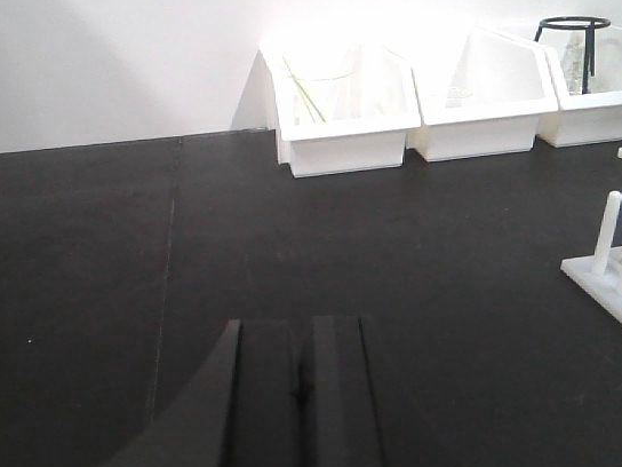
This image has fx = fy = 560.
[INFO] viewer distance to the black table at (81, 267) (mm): 504
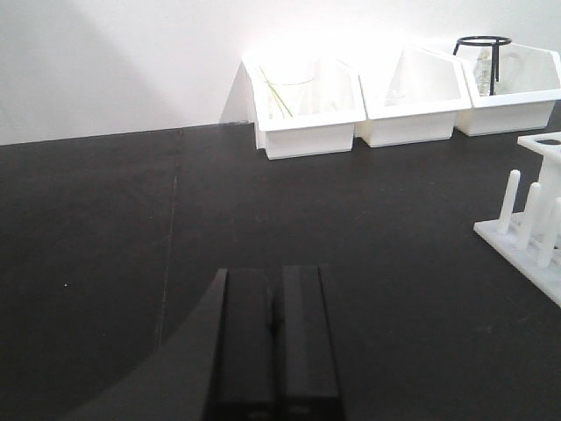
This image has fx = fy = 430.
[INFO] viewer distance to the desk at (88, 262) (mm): 447
